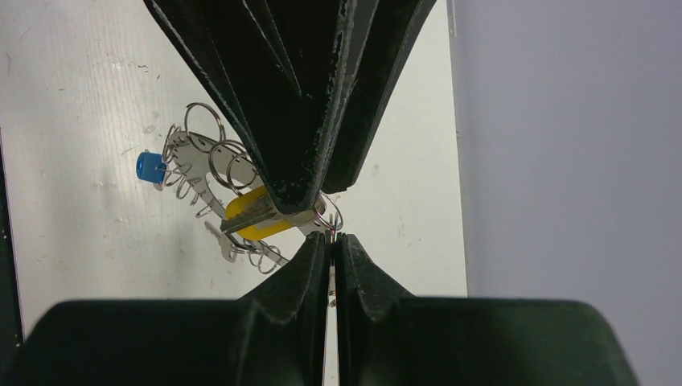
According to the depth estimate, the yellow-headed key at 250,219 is 6.0 in from the camera.
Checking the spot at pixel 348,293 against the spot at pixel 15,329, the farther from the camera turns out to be the spot at pixel 15,329.
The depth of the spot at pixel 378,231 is 22.4 in.
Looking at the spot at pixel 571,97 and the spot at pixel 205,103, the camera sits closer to the spot at pixel 205,103.
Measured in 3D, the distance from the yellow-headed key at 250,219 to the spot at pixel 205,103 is 11.1 in.
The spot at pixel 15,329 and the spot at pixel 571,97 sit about 31.5 in from each other.
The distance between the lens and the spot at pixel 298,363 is 2.6 in.
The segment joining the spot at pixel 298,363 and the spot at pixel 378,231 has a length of 20.1 in.
